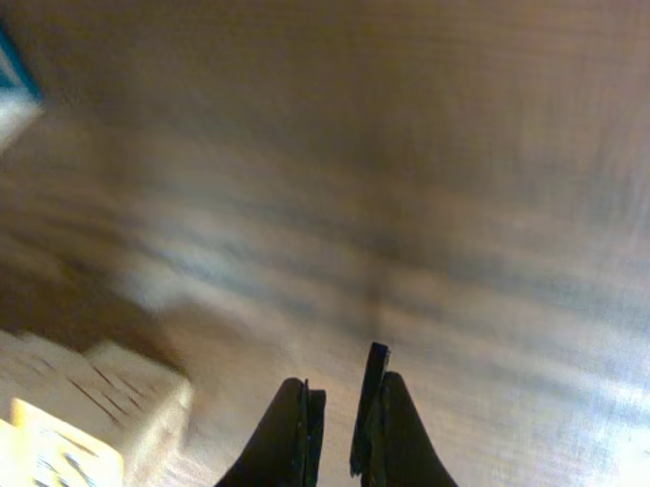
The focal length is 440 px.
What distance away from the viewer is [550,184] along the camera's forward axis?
0.284 ft

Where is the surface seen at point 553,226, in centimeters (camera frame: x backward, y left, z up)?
(-8.9, -4.6, 0.3)

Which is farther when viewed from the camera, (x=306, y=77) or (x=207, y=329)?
(x=207, y=329)

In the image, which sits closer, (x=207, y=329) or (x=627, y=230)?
(x=627, y=230)

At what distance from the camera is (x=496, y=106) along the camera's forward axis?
0.085 meters

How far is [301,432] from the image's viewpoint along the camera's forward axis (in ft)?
0.225

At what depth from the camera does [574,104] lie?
82 millimetres

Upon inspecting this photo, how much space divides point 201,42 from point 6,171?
7.4 cm

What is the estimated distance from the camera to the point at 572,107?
82 millimetres

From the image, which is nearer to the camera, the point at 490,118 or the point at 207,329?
the point at 490,118

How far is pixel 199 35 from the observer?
97mm

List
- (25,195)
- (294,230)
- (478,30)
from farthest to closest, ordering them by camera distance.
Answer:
(25,195) > (294,230) > (478,30)

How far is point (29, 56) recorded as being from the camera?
0.365ft

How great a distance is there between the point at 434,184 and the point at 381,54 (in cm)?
2.8

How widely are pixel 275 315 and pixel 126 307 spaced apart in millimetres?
46

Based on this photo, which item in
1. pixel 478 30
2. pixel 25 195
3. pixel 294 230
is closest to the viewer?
pixel 478 30

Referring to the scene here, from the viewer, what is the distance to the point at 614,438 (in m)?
0.097

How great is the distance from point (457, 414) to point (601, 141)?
6.7 cm

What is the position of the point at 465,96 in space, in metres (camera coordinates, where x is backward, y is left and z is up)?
(-0.086, -0.027, 0.029)

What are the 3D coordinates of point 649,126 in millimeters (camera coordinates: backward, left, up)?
(-80, -58, 21)

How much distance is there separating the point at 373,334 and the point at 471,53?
0.064m

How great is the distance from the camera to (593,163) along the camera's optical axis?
0.083m

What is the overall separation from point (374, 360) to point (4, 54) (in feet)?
0.391
